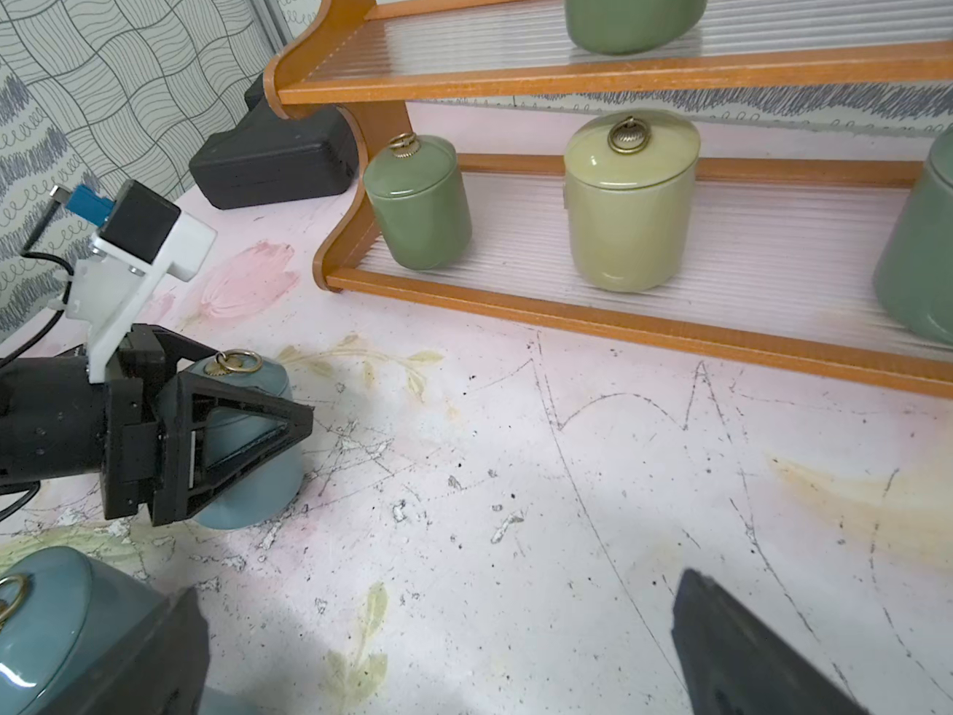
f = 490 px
<question>I need to center on the blue-grey canister at 251,486. Shift left or right?</question>
<answer>Left</answer>
<question>Determine if the end effector, advanced 0.2 m along its pointing direction, would still be short of the blue-grey canister at 251,486.</question>
<answer>No</answer>
